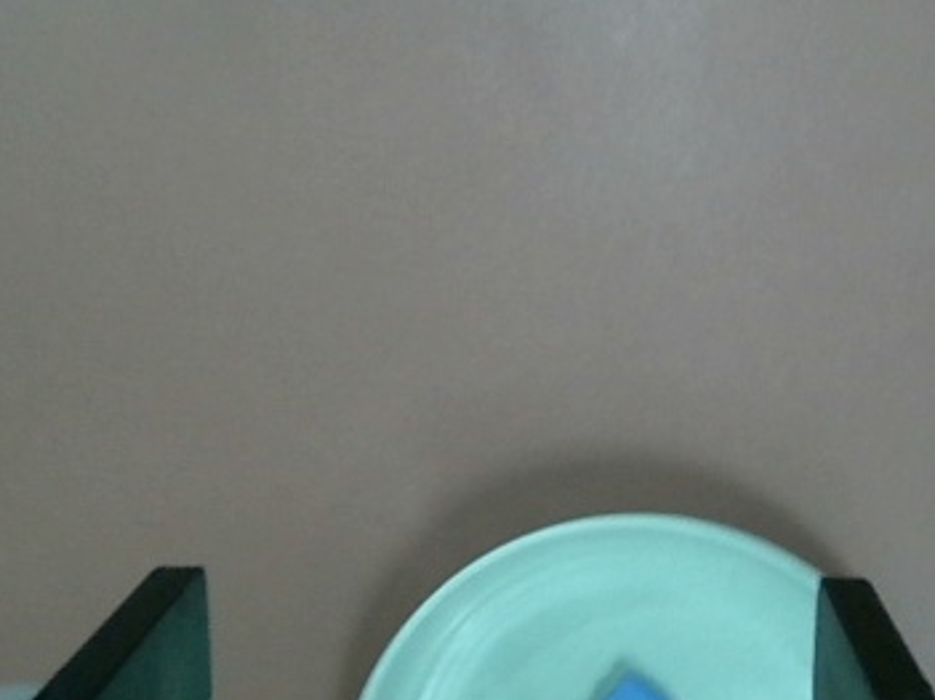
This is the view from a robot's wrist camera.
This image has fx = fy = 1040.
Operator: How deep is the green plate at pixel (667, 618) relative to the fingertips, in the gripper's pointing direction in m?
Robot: 0.187 meters
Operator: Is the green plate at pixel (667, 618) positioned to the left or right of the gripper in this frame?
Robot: Right
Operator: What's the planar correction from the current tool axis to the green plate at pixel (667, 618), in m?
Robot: Right by 0.041 meters; down by 0.087 meters
